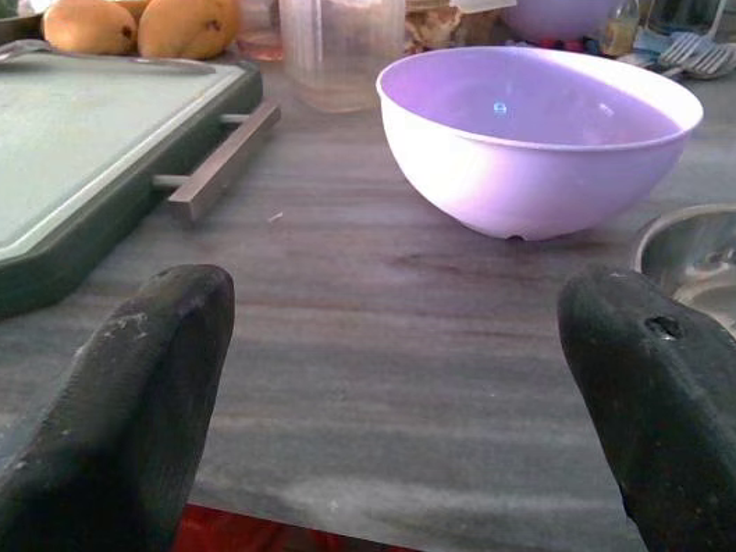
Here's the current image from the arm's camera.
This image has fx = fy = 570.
### what is distance of pixel x=637, y=9 to the camera
A: 39.0 inches B: 18.8 inches
B

### Compare the depth of pixel x=228, y=14 and pixel x=696, y=424; which is closer to the camera?
A: pixel x=228, y=14 B: pixel x=696, y=424
B

### Depth-wise, which is further back, pixel x=152, y=166 or pixel x=201, y=323?
A: pixel x=152, y=166 B: pixel x=201, y=323
A

### distance camera pixel x=294, y=423
A: 6.9 inches B: 12.3 inches
A

### How much is the distance from pixel x=228, y=14 to pixel x=696, y=424?
A: 20.5 inches B: 35.4 inches C: 105.6 inches D: 61.1 inches
A

